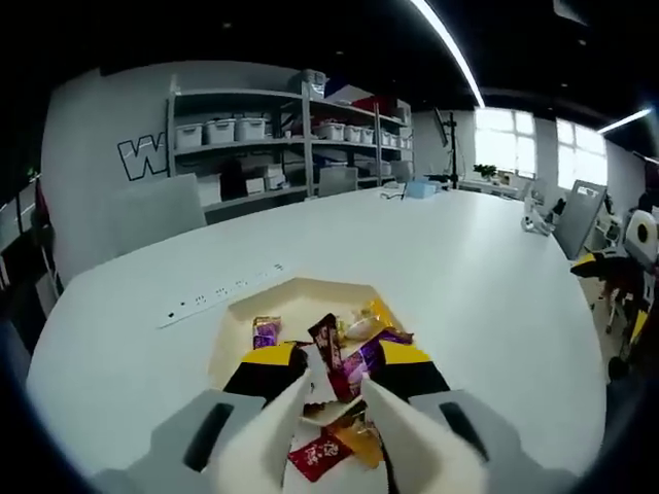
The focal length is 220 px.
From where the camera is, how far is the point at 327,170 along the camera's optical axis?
7.848 ft

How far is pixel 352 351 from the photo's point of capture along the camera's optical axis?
0.20 metres

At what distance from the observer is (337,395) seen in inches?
5.49

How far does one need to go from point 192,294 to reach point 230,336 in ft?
0.58

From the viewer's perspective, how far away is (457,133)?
4288 mm

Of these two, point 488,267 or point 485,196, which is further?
point 485,196

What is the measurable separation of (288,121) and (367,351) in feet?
10.15

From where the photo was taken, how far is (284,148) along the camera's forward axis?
8.682ft

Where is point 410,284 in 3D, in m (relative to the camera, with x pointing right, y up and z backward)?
(0.122, -0.058, -0.332)

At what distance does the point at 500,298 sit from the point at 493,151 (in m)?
5.56

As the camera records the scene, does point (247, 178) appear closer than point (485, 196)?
No

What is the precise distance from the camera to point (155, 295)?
0.31m

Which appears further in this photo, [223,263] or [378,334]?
[223,263]

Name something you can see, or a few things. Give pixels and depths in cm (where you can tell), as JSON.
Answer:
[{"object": "cream six-sided tray", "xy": [243, 305], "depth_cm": 25.1}, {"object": "white power strip", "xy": [221, 293], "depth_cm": 32.7}, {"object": "dark bar", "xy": [328, 343], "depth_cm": 18.9}, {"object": "round white table", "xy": [473, 277], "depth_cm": 32.9}, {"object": "grey chair", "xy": [154, 210], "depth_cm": 69.9}, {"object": "red wrapper", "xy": [317, 456]}]

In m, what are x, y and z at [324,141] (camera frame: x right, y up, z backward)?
(-0.113, 1.267, -2.374)

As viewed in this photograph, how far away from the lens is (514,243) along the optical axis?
17.85 inches

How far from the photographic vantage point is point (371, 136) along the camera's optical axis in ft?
9.64

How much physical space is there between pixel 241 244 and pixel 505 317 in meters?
0.60
